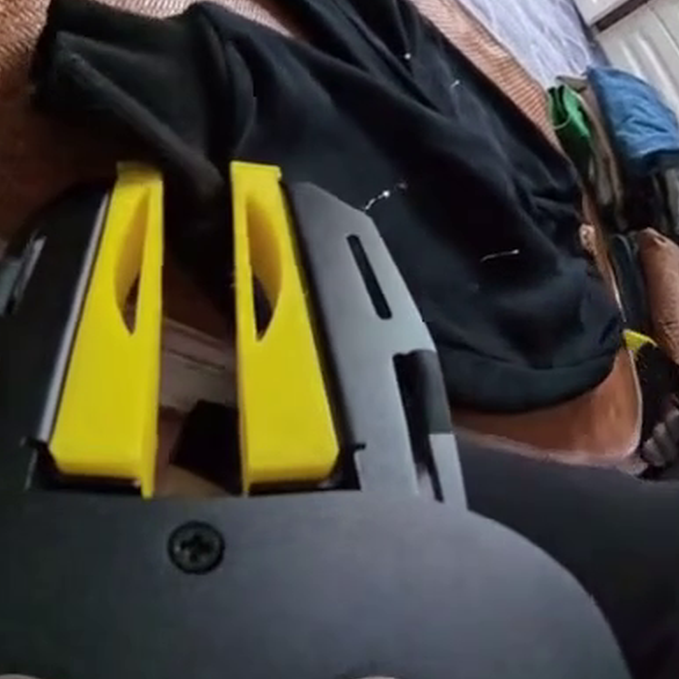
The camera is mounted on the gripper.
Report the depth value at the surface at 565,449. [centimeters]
64.3 cm

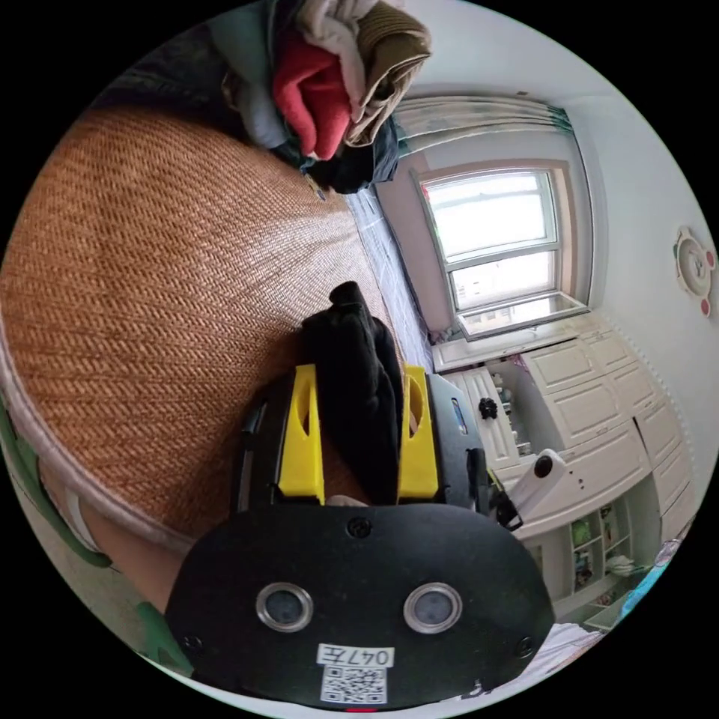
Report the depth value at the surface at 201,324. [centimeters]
11.5 cm

